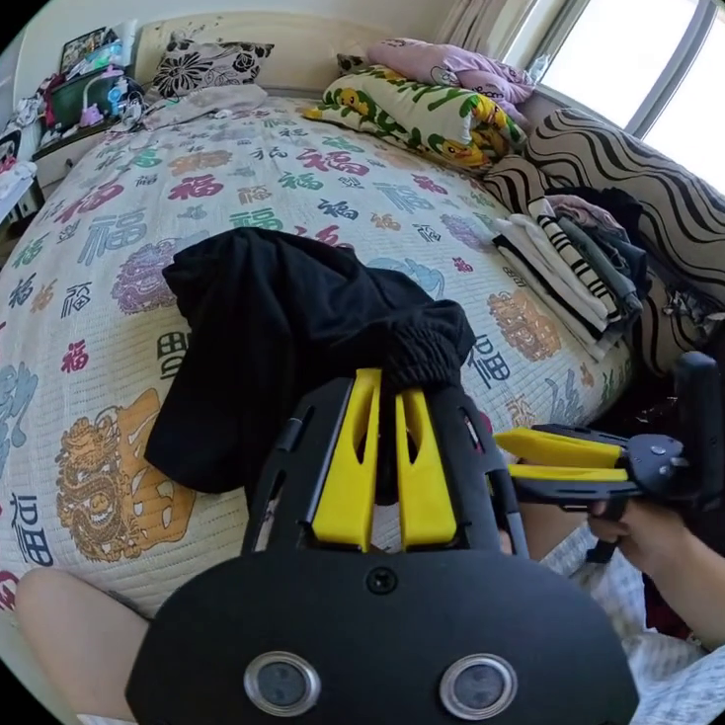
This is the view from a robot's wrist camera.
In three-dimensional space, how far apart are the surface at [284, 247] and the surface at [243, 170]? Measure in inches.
23.2 inches
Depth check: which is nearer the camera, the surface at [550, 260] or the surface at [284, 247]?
the surface at [284, 247]
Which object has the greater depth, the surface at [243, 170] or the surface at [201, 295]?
the surface at [243, 170]
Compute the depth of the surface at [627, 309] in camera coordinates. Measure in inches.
20.1 inches
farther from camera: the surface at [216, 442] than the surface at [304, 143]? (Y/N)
N
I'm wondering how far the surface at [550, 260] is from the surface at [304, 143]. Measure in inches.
37.6 inches
